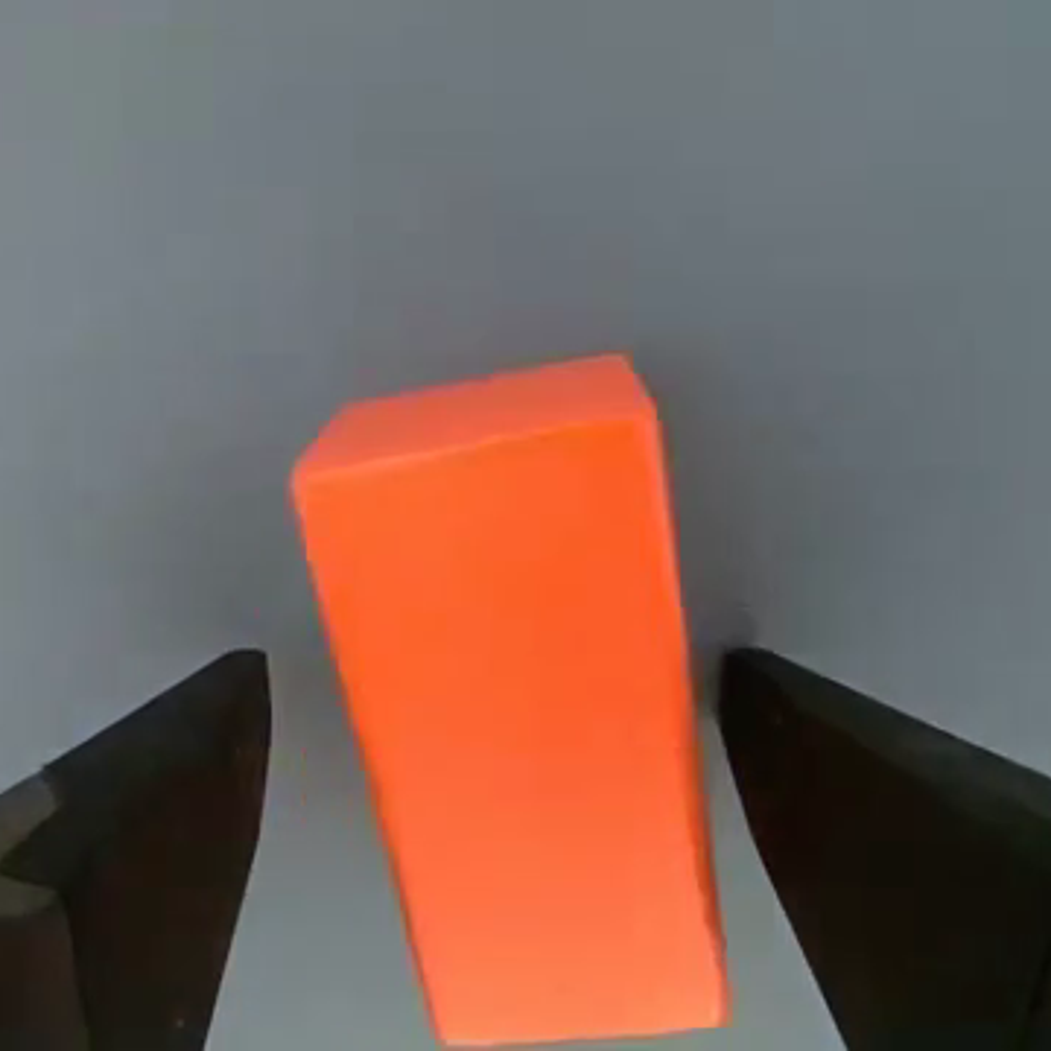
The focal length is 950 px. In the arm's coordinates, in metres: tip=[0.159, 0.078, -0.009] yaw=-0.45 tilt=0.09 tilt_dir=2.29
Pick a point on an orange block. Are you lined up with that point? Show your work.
Orange block: pixel (521, 687)
Spot straight below the gripper: (495, 699)
Error right in the picture ~ 0.002 m
Error up in the picture ~ 0.012 m
Picture right, in the arm's axes = (cos(yaw), sin(yaw)) = (cos(-0.45), sin(-0.45)) = (0.900, -0.435)
Picture up, in the arm's axes = (-sin(yaw), cos(yaw)) = (0.435, 0.900)
Move = error right * picture right + error up * picture up = 0.002 * (0.900, -0.435) + 0.012 * (0.435, 0.900) = (0.007, 0.010) m
New position = tip + move = (0.159, 0.078) + (0.007, 0.010) = (0.166, 0.088) m
Distance to move = sqrt(0.007**2 + 0.010**2) = 0.012 m
Lined up (within 0.02 m)? 0.012 < 0.02, so yes
